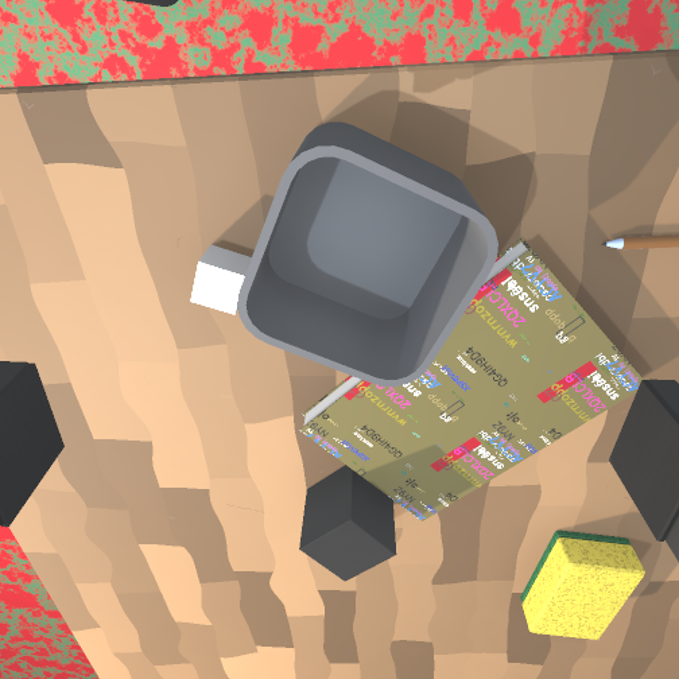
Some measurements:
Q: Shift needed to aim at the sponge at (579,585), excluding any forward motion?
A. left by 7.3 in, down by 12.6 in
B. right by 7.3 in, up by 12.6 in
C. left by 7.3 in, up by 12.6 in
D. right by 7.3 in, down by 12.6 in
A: D
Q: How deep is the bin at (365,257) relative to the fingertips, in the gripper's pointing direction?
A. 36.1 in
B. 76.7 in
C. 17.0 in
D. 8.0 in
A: D
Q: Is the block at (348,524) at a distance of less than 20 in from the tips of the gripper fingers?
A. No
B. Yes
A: B
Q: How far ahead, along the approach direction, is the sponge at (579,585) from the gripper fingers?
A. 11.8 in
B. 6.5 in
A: B
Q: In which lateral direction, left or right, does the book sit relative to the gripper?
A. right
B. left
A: A
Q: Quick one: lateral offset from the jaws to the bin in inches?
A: Right by 0.4 in.
